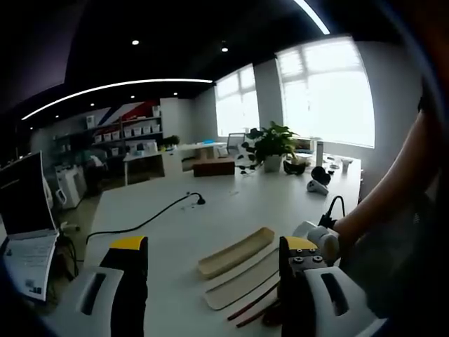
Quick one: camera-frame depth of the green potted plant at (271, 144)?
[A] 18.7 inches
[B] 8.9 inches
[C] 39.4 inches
[C]
